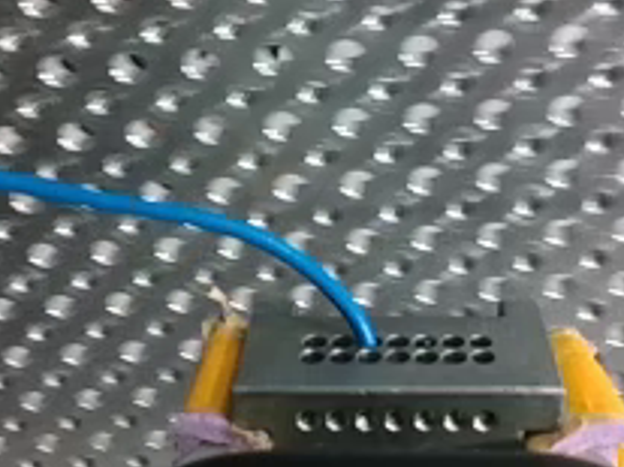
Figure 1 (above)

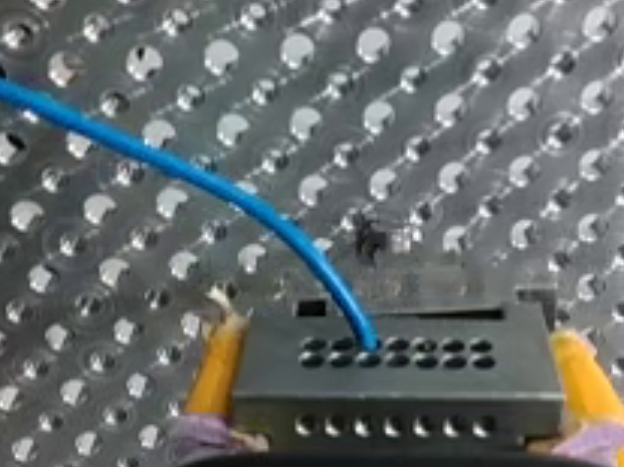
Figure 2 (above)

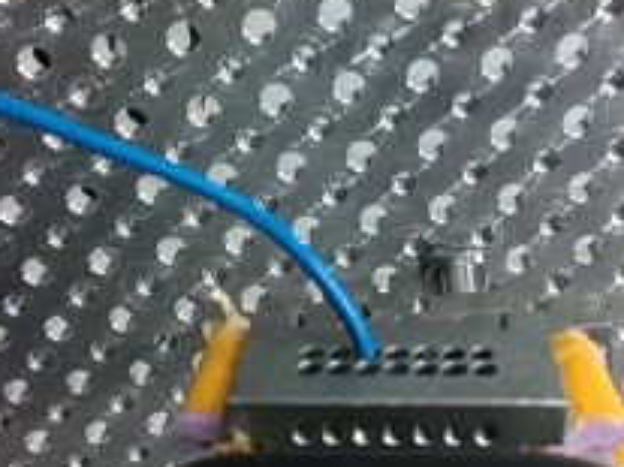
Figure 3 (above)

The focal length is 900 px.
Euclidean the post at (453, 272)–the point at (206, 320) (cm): 7.7
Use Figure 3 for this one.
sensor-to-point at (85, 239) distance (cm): 26.8
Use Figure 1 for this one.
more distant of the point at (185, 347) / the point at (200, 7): point at (185, 347)
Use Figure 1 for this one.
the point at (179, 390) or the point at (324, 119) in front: point at (324, 119)
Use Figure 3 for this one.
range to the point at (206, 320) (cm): 27.9
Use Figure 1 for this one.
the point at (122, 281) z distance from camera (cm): 31.0
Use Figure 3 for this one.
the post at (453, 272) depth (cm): 25.9
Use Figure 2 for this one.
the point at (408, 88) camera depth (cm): 24.4
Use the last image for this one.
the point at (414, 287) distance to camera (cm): 27.0
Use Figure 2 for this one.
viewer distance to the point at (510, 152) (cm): 25.1
